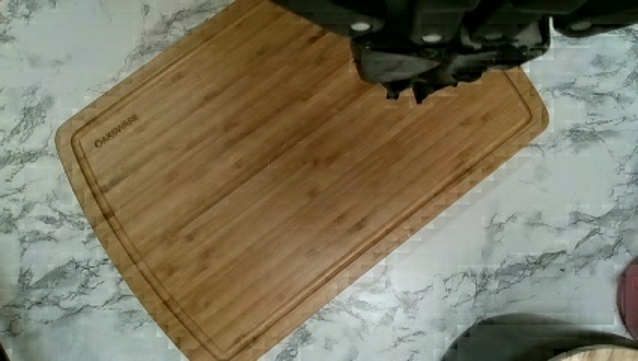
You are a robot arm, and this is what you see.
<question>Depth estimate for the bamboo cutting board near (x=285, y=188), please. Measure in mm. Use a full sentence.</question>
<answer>Looking through the camera, the bamboo cutting board near (x=285, y=188) is about 438 millimetres away.</answer>
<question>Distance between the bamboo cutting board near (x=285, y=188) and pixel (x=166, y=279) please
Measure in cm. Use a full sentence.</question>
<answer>The segment joining the bamboo cutting board near (x=285, y=188) and pixel (x=166, y=279) has a length of 13.7 centimetres.</answer>
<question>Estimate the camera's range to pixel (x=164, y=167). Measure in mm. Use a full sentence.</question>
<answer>Pixel (x=164, y=167) is at a depth of 449 millimetres.</answer>
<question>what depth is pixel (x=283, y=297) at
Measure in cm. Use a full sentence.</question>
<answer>In camera coordinates, pixel (x=283, y=297) has a depth of 42.3 centimetres.</answer>
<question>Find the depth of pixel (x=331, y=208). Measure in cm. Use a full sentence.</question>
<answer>In camera coordinates, pixel (x=331, y=208) has a depth of 43.3 centimetres.</answer>
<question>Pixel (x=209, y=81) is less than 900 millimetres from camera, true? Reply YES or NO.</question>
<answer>YES</answer>
